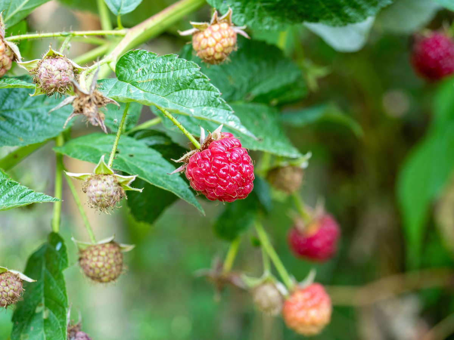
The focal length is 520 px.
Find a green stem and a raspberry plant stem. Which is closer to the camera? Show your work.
Green stem: pixel (66, 34), depth ≈ 13.6 cm
Raspberry plant stem: pixel (58, 186), depth ≈ 15.9 cm
Comparison: 13.6 < 15.9
Answer: green stem
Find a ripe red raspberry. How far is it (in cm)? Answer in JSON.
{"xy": [222, 170], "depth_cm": 12.9}
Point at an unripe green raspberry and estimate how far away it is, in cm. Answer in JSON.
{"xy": [102, 262], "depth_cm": 15.4}
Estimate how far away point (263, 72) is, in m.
0.18
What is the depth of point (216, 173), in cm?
12.9
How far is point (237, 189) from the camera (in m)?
0.13
